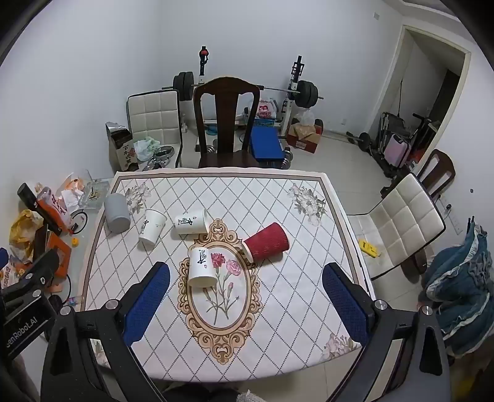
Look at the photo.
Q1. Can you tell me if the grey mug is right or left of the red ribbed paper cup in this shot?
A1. Left

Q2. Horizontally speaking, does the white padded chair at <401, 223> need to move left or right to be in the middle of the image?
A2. Left

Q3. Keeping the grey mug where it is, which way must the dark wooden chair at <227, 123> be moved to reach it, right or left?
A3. Left

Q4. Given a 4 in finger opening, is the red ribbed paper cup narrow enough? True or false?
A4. True

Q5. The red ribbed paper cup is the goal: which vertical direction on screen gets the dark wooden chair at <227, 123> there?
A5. Down

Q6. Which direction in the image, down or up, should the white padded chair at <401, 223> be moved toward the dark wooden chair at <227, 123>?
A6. Up

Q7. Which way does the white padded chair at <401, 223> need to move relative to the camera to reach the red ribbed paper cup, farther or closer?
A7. Closer

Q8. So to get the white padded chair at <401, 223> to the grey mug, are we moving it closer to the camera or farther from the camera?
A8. Closer

